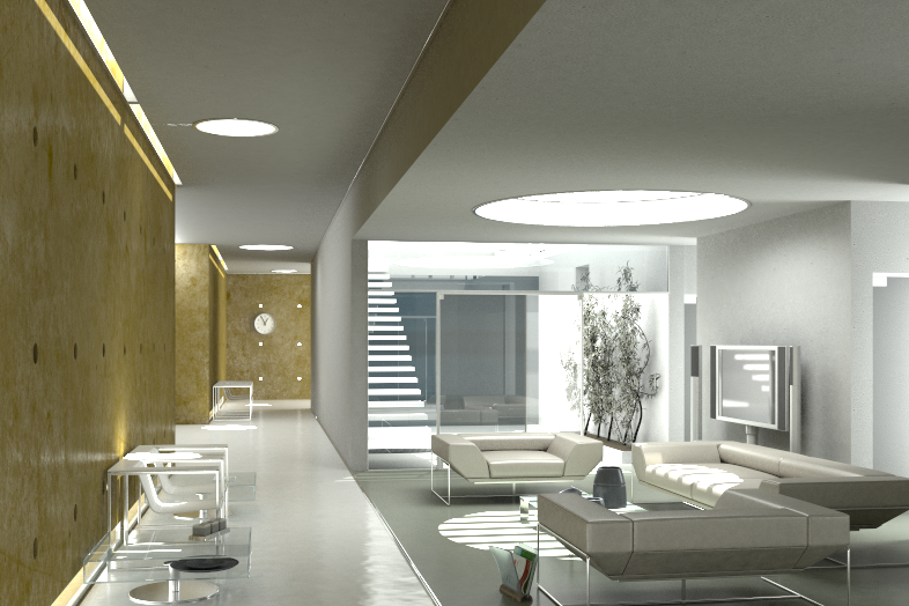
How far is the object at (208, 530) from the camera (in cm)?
636.0
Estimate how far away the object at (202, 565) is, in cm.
600.5
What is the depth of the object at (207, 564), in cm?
600.5
